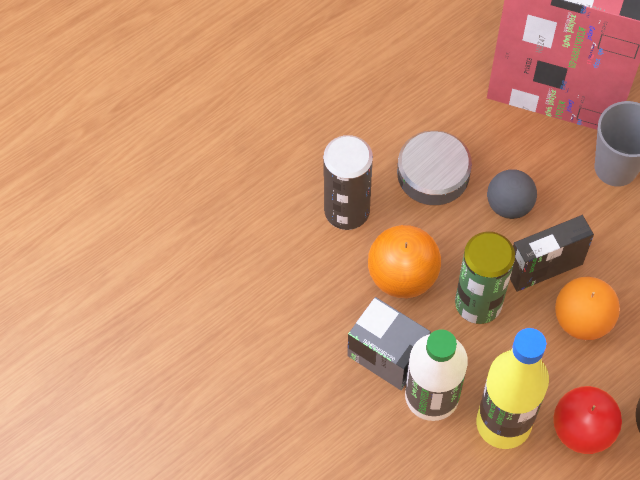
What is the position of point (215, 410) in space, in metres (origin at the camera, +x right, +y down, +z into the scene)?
(-0.114, 0.185, 1.587)

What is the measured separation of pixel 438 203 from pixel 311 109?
198mm

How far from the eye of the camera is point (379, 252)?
1.596m

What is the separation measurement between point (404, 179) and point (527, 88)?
185mm

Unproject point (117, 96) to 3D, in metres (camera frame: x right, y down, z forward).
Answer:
(-0.244, -0.173, 1.761)

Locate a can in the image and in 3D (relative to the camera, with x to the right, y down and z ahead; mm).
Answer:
(347, 182), at (30, -62, 1572)

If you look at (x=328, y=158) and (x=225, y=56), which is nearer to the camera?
(x=328, y=158)

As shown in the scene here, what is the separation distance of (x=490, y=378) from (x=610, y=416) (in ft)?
0.508

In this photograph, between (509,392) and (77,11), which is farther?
(77,11)

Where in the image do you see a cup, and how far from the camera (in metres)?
(622,138), 1.701 metres

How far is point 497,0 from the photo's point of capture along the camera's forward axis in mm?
1818

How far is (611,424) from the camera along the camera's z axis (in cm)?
151.6

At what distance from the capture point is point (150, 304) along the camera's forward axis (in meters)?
1.642

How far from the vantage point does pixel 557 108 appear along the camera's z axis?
1.724 metres

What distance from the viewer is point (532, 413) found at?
4.842 ft

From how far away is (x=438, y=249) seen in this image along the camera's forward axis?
1.614 m

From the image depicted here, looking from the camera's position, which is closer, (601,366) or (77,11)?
(601,366)

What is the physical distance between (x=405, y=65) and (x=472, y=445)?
0.485 meters

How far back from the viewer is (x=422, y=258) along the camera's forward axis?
5.206ft
